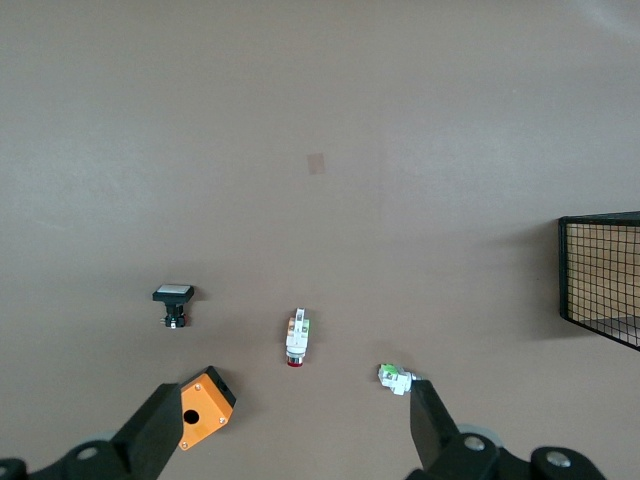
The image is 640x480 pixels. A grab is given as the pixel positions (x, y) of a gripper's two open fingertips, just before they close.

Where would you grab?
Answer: [[146, 298], [204, 303]]

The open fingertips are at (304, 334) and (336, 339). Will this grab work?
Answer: No

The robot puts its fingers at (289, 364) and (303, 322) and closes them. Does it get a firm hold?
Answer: No

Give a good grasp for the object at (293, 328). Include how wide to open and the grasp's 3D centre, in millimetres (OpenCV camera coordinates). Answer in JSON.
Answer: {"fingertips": [[281, 333], [313, 338]], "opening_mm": 50, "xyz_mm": [-39, 138, 584]}

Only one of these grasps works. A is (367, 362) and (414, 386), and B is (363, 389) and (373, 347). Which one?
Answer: A

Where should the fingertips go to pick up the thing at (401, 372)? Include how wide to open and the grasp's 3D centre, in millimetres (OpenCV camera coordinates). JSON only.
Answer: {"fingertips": [[388, 391], [395, 359]], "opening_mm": 52, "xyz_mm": [106, 202, 593]}

